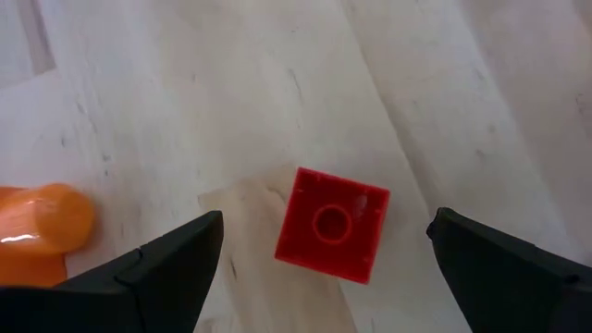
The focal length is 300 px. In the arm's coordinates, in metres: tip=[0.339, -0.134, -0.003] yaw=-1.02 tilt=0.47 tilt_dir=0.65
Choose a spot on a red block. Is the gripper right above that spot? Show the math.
Red block: at (330, 223)
Where the gripper would land: (326, 221)
Offset right in the picture ≈ 0.001 m
Offset up in the picture ≈ -0.001 m
Picture right, in the arm's axes = (cos(yaw), sin(yaw)) = (cos(-1.02), sin(-1.02)) = (0.523, -0.852)
Picture up, in the arm's axes = (-sin(yaw), cos(yaw)) = (0.852, 0.523)
Move = offset right × picture right + offset up × picture up = 0.001 × (0.523, -0.852) + (-0.001) × (0.852, 0.523) = (0.000, -0.001) m
Target = tip + move = (0.339, -0.134) + (0.000, -0.001) = (0.339, -0.135) m
Distance to move = √(0.000² + (-0.001)²) = 0.001 m
Lined up (within 0.02 m)? 0.001 < 0.02, so yes
